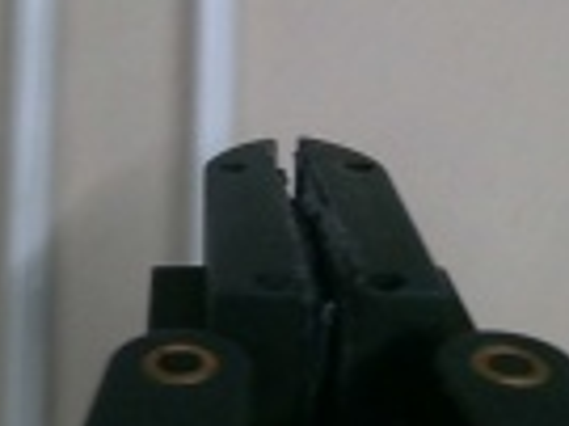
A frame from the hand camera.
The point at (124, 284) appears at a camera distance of 13.7 cm.
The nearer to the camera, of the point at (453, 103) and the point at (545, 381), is the point at (545, 381).
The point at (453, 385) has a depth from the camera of 7.0 cm.
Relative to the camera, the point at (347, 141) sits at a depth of 15.3 cm.
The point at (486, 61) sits 16.4 cm from the camera.
